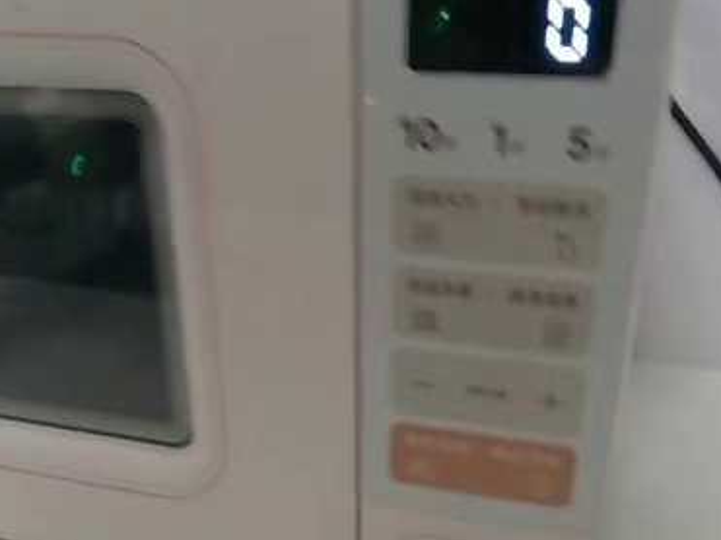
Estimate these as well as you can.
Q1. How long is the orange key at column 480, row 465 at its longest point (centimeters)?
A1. 5.8 cm.

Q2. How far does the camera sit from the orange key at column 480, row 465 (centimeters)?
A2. 24.2 cm.

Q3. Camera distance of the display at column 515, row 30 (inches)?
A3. 7.4 in.

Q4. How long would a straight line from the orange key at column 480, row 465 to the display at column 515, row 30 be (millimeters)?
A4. 128 mm.

